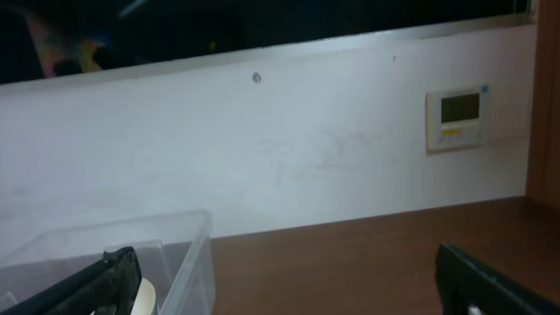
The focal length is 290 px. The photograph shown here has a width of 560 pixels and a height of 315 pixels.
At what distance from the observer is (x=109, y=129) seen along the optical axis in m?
0.60

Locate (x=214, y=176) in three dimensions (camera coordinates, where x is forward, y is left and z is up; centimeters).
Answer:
(62.8, 13.9, -4.1)

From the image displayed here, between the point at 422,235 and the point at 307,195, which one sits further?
the point at 307,195

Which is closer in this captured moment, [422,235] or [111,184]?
[422,235]

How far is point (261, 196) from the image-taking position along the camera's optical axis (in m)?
0.64

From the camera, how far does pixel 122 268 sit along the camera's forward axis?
3.49 inches

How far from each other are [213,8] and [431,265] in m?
0.60

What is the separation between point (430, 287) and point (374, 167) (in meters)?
0.26

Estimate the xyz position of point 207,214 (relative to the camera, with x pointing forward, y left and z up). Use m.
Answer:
(0.449, 0.110, -0.088)

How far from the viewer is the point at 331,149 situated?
617 mm

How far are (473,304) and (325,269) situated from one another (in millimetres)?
456

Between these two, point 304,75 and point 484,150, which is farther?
point 484,150

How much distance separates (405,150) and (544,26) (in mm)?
342

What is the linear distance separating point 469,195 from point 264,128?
1.568 feet

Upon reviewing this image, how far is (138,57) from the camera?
584 millimetres

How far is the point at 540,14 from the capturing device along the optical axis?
554 millimetres

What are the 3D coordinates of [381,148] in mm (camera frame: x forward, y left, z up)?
(618, -214, 18)

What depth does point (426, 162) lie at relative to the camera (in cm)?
62.7

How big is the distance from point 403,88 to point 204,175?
0.45 metres

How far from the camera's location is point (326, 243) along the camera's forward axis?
22.89 inches

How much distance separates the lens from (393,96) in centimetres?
58.9
